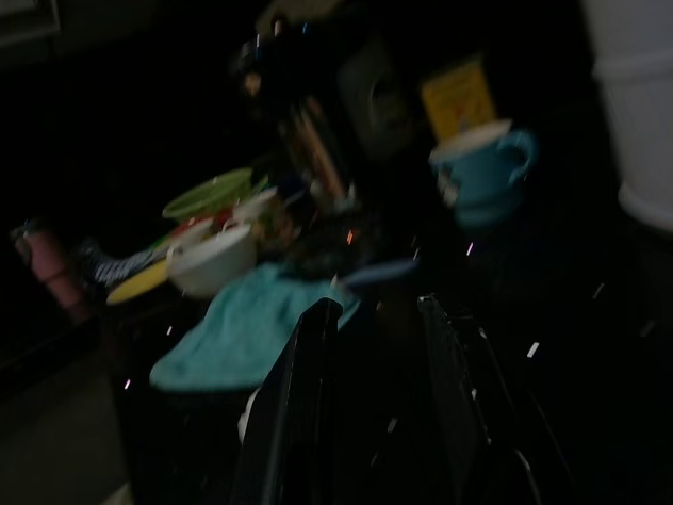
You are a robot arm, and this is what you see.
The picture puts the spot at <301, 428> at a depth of 65 mm.
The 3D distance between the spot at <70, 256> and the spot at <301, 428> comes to 1090 mm.
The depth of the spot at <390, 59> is 521 mm.
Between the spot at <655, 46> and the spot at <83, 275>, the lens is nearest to the spot at <655, 46>.
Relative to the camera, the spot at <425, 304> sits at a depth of 107 mm.
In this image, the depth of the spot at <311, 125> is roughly 497 mm.
